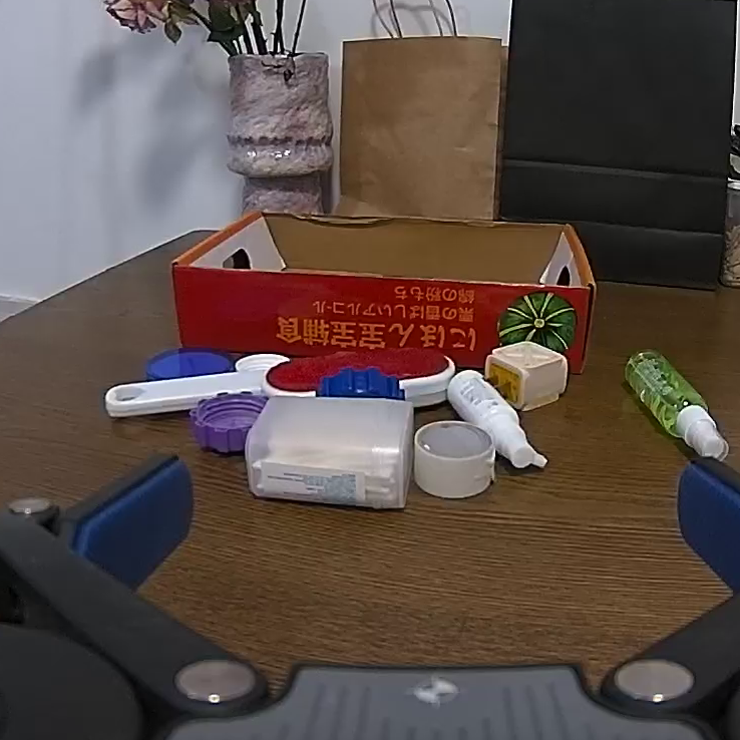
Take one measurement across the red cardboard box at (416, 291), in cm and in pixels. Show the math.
Physical span ≈ 32.8 cm
Opposite edges: (172, 281), (593, 299)
Span in the image = √((593 - 172)² + (299 - 281)²) = 421 px
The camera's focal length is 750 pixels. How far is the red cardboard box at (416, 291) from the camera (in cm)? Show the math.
Depth = focal length · physical span / span in the image = 750 · 32.8 / 421 = 58.4 cm
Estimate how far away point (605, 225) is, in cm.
81.6
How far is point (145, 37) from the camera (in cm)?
98.9
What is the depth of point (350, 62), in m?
0.912
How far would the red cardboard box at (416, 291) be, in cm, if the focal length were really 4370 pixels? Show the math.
Depth = focal length · physical span / span in the image = 4370 · 32.8 / 421 = 340.5 cm
